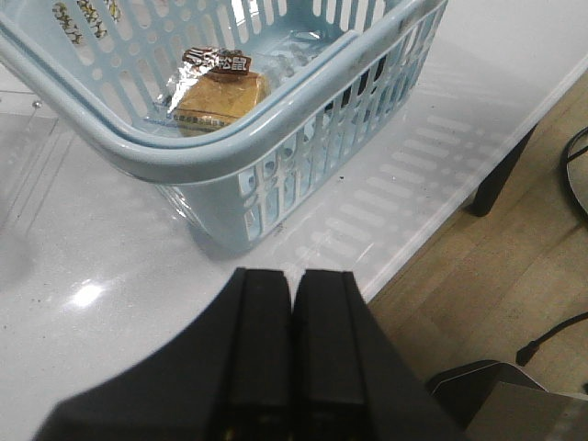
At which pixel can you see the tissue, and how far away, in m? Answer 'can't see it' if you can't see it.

can't see it

Does the bread fall at a range of less than 0.8 meters from the camera? True or false? Answer 'can't see it' if you can't see it.

true

